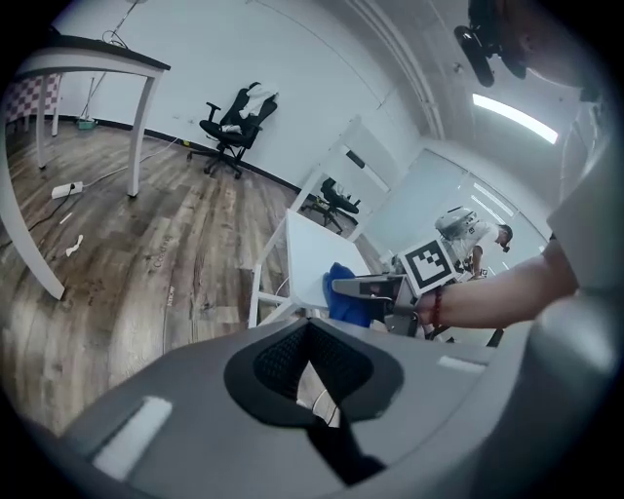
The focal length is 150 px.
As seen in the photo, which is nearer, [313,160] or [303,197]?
[303,197]

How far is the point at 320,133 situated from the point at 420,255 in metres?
2.467

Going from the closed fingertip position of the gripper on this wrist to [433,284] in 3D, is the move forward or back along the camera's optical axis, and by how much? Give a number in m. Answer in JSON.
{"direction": "forward", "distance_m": 0.048}

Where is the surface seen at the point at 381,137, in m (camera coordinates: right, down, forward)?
(1.366, -1.996, 2.190)

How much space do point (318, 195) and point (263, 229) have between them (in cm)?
186.6

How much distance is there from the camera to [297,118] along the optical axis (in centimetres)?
168.3

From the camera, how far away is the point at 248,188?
152.5 cm

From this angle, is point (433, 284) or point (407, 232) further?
point (407, 232)

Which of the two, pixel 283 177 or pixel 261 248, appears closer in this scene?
pixel 261 248

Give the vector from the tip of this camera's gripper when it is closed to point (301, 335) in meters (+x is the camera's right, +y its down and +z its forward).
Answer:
(-0.012, 0.010, -0.015)

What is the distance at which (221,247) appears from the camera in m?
0.781

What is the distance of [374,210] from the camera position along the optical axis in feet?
2.109

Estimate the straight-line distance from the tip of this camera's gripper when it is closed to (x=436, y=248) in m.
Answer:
0.185

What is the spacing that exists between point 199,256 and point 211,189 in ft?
2.505

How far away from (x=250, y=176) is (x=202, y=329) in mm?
1900

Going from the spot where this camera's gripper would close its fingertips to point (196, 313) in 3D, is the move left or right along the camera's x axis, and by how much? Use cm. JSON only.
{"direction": "left", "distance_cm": 44.5}

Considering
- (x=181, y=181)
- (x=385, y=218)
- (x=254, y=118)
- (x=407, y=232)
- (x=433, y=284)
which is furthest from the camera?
(x=385, y=218)

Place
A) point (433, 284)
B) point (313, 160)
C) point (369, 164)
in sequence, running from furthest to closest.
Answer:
point (313, 160) → point (369, 164) → point (433, 284)

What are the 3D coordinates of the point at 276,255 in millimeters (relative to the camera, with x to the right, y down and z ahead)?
(-215, 67, 1010)

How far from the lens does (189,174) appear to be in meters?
1.061

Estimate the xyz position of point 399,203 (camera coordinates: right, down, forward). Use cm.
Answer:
(189.5, -89.0, 270.2)

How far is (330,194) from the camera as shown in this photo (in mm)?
1901

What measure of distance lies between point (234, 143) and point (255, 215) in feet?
2.819

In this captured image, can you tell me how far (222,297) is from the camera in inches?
23.13

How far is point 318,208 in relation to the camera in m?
2.090

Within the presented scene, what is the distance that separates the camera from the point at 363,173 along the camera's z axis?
0.532 m

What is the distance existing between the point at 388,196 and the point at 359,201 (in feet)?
4.850
